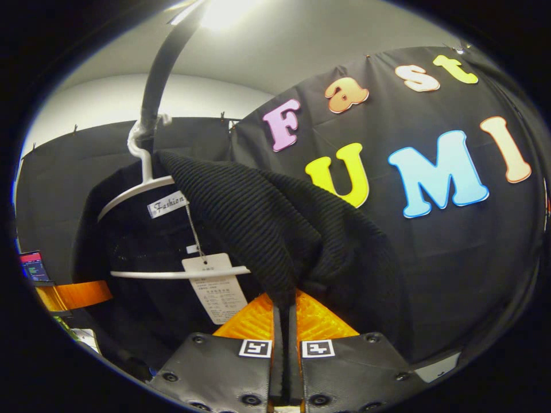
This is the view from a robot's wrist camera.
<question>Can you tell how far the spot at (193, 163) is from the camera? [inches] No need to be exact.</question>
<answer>Approximately 5 in.</answer>
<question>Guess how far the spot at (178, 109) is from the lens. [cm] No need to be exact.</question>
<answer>Roughly 158 cm.</answer>
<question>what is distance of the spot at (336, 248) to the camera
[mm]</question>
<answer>Approximately 130 mm.</answer>
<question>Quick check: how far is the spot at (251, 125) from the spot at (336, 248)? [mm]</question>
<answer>It's about 1118 mm.</answer>
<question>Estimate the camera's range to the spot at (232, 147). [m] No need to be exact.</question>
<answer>The depth is 1.13 m.</answer>
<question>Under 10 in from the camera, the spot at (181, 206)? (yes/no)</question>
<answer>yes</answer>
